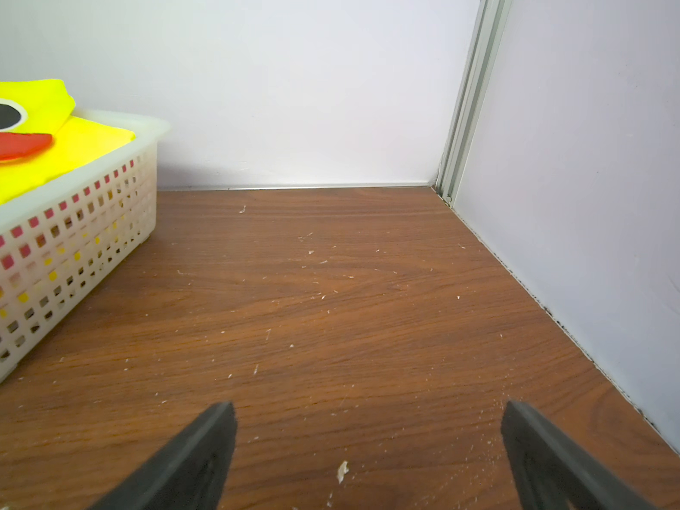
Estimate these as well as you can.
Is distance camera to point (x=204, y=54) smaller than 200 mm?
No.

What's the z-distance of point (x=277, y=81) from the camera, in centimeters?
40.3 cm.

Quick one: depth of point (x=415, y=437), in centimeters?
18.3 cm.

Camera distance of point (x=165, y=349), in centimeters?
22.5 cm.

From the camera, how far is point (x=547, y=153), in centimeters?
34.2 cm.

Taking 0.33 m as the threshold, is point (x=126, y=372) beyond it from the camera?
No.

